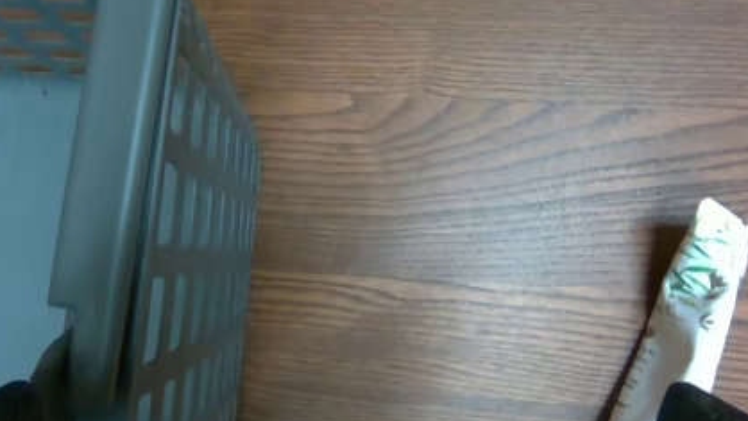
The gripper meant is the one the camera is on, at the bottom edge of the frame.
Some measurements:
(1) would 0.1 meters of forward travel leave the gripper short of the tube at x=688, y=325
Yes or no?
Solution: yes
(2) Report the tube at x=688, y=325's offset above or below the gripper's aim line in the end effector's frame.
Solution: down 0.128 meters
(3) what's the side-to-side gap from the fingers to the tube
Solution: right 0.196 meters
